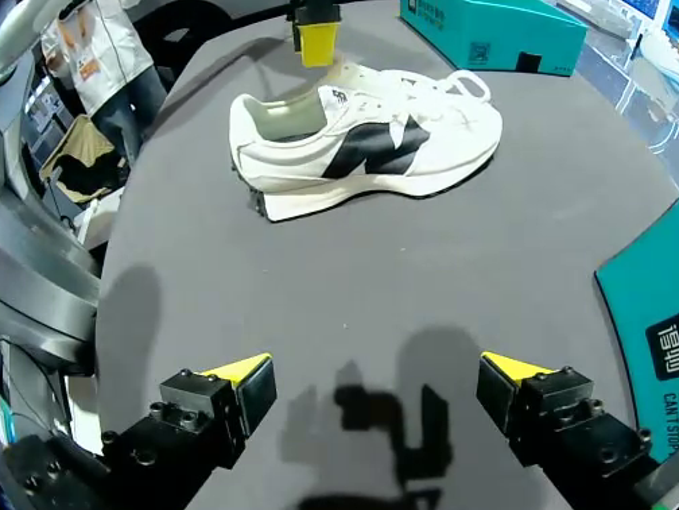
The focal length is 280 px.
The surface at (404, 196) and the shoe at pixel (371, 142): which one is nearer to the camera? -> The shoe at pixel (371, 142).
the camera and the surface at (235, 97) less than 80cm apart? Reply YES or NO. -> YES.
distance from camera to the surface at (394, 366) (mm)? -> 216mm.
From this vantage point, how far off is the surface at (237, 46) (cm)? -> 60.7cm.
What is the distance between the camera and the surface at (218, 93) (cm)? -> 47.0cm.
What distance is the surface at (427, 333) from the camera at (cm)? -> 22.3cm.
